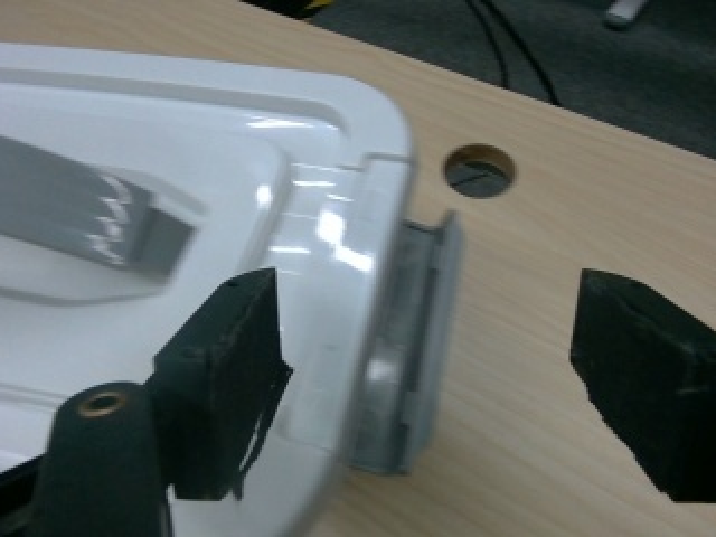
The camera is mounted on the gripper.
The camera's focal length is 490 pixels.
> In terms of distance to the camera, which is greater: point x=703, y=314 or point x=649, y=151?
Point x=649, y=151
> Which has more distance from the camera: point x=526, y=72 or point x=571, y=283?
Point x=526, y=72
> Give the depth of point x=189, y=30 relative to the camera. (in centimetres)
~44.2 cm
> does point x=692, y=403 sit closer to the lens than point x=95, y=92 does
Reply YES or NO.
YES
